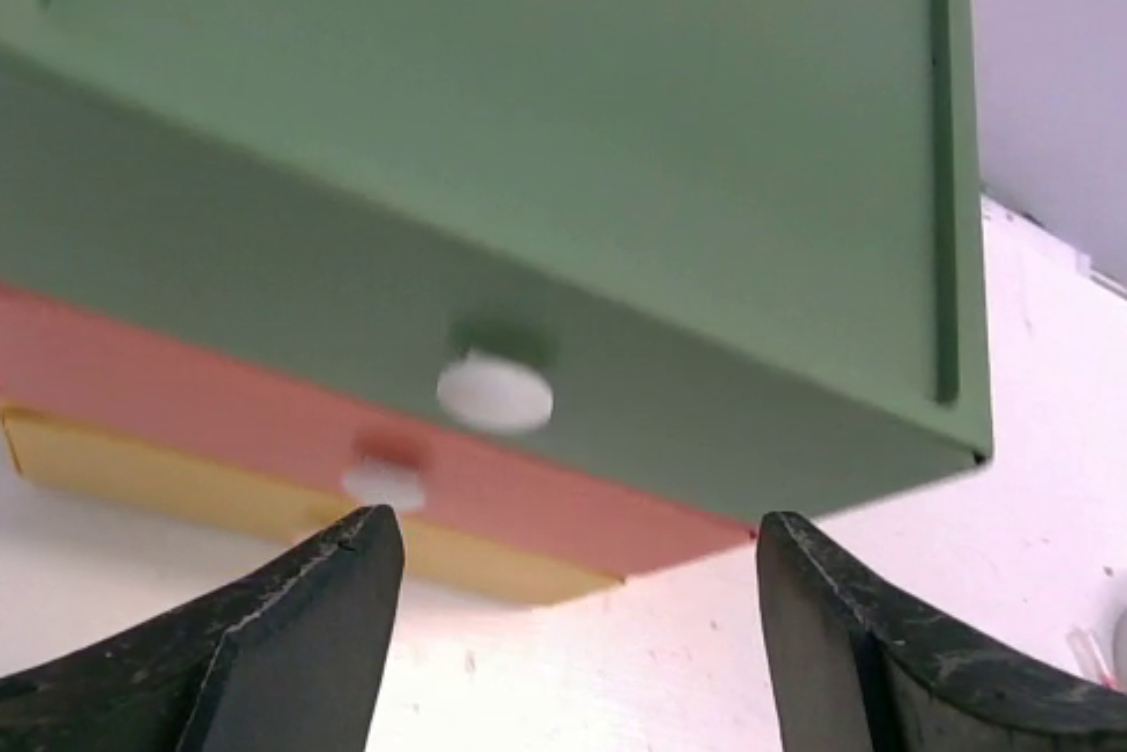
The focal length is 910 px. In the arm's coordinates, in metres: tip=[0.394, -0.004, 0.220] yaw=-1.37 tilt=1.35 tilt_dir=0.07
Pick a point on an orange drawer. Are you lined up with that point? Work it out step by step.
Orange drawer: at (82, 366)
Spot straight below the gripper: (303, 689)
Offset right in the picture ≈ -0.080 m
Offset up in the picture ≈ 0.046 m
Picture right, in the arm's axes = (cos(yaw), sin(yaw)) = (cos(-1.37), sin(-1.37)) = (0.199, -0.980)
Picture up, in the arm's axes = (-sin(yaw), cos(yaw)) = (0.980, 0.199)
Move = offset right · picture right + offset up · picture up = -0.080 · (0.199, -0.980) + 0.046 · (0.980, 0.199) = (0.029, 0.088) m
New position = tip + move = (0.394, -0.004) + (0.029, 0.088) = (0.423, 0.084) m
Length of the move = √(0.029² + 0.088²) = 0.093 m
Lined up (within 0.02 m)? 0.093 ≥ 0.02, so no
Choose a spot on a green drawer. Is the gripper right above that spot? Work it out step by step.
Green drawer: at (621, 128)
Spot straight below the gripper: (303, 689)
Offset right in the picture ≈ -0.004 m
Offset up in the picture ≈ 0.066 m
Picture right, in the arm's axes = (cos(yaw), sin(yaw)) = (cos(-1.37), sin(-1.37)) = (0.199, -0.980)
Picture up, in the arm's axes = (-sin(yaw), cos(yaw)) = (0.980, 0.199)
Move = offset right · picture right + offset up · picture up = -0.004 · (0.199, -0.980) + 0.066 · (0.980, 0.199) = (0.064, 0.017) m
New position = tip + move = (0.394, -0.004) + (0.064, 0.017) = (0.458, 0.013) m
Length of the move = √(0.064² + 0.017²) = 0.066 m
Lined up (within 0.02 m)? 0.066 ≥ 0.02, so no
